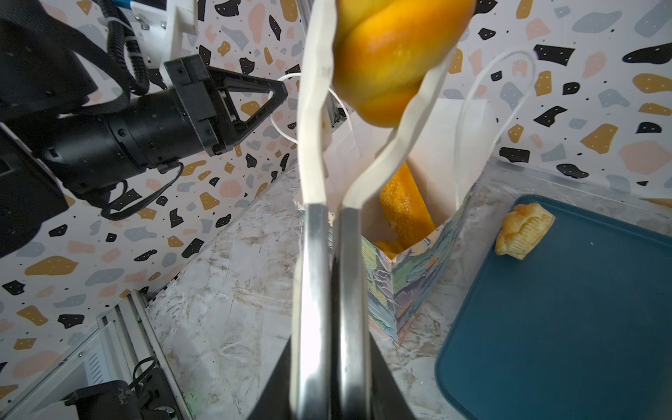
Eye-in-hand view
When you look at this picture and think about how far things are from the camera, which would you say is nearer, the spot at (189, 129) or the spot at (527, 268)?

In the depth comparison of the spot at (189, 129) and the spot at (527, 268), the closer one is the spot at (189, 129).

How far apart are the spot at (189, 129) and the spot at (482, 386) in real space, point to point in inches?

A string stretched from the spot at (189, 129) to the spot at (482, 386) would measure 17.6 in.

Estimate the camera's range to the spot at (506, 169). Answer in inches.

The camera depth at the spot at (506, 169) is 20.1 in.

